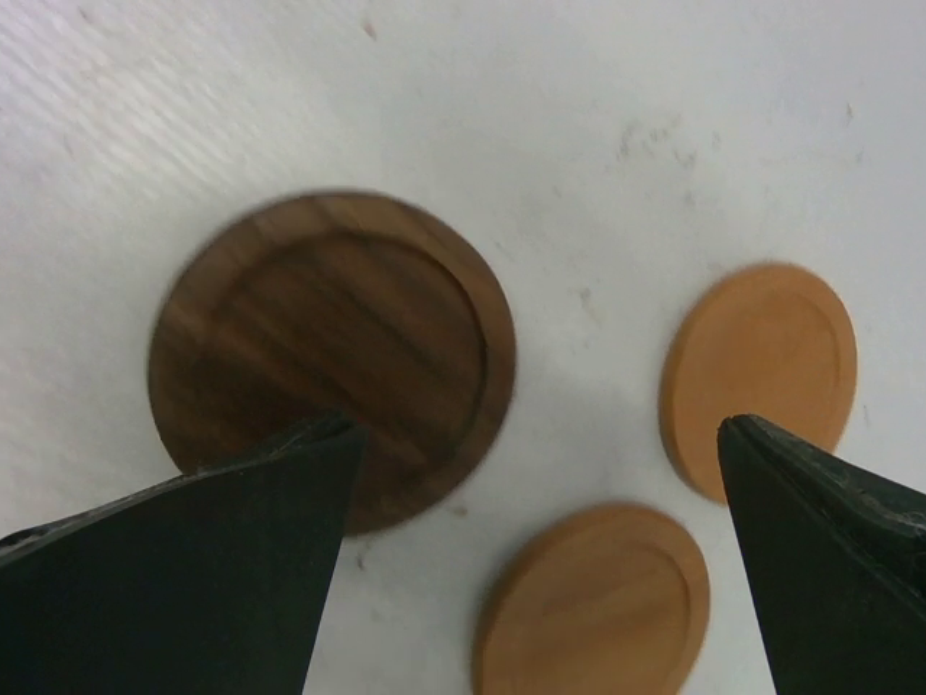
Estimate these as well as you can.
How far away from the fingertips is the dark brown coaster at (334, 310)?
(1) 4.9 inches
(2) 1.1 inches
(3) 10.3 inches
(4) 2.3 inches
4

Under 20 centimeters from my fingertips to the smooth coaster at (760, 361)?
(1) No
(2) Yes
2

